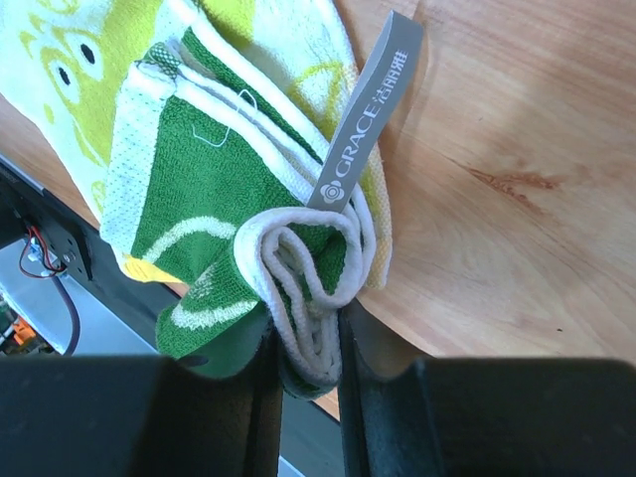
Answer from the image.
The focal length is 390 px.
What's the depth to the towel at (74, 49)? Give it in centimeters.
Maybe 19.0 cm.

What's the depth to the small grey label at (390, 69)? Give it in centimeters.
Maybe 10.5 cm.

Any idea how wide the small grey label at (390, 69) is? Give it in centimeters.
roughly 1.2 cm

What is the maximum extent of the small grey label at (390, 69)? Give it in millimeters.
59 mm end to end.

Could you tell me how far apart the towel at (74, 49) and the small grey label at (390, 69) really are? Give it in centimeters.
Around 17.1 cm, point to point.

